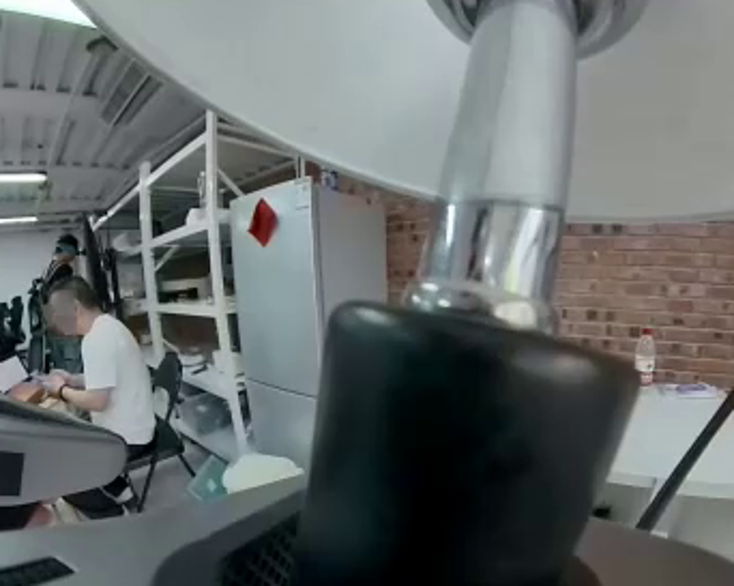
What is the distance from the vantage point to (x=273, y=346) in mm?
1342

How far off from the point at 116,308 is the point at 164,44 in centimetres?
312.0

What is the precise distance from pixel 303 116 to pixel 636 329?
4.747ft

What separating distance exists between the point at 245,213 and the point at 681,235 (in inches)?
69.43

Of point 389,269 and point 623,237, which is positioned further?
point 389,269

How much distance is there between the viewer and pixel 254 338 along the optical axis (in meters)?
1.415

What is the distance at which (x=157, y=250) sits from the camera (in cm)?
216.1

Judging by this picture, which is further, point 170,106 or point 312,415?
point 170,106

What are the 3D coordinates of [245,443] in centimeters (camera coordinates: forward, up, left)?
(152.7, -76.5, 63.2)

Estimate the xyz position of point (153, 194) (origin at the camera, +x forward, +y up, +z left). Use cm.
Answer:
(220.1, 76.0, 161.4)

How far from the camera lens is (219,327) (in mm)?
1461

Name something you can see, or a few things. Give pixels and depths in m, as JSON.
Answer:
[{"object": "small bottle", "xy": [642, 353], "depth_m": 0.854}]

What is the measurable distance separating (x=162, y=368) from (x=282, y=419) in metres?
0.776

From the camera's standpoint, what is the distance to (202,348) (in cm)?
206.9

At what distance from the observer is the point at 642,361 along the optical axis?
0.851 meters

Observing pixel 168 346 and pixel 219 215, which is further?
pixel 168 346

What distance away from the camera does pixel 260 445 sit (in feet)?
4.945

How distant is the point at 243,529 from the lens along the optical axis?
0.064 meters
